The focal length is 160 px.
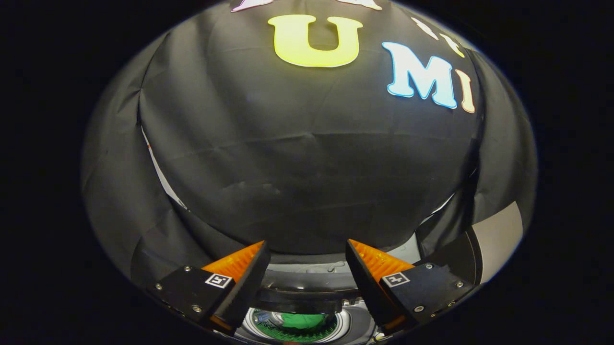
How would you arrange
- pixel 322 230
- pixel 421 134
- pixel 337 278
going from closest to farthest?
pixel 337 278
pixel 421 134
pixel 322 230

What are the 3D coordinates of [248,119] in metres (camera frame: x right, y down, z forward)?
(-0.191, -0.209, 0.422)

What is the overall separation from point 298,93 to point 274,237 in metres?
0.741

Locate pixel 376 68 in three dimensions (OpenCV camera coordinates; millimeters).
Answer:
(226, -434, 370)

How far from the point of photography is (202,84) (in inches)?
11.58

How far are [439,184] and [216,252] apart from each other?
4.189 ft

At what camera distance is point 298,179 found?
0.582m

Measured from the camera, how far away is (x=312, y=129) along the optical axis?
49.0 cm

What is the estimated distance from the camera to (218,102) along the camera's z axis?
0.357 meters

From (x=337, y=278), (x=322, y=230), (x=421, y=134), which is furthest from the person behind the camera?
(x=322, y=230)

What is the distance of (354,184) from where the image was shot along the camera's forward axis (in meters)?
0.628

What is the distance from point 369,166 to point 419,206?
497mm

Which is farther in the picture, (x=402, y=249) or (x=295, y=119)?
(x=402, y=249)

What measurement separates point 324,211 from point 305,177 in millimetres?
218

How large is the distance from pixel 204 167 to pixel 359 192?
0.616 metres

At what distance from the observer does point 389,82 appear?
0.398 meters

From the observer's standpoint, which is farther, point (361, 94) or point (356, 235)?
point (356, 235)

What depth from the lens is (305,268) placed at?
84.4 cm

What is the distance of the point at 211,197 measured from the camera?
50.9cm

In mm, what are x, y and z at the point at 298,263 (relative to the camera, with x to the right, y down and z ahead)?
(-79, 614, 861)

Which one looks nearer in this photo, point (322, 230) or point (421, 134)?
point (421, 134)

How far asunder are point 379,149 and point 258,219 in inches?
23.62

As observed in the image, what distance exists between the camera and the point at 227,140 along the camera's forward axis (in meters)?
0.433
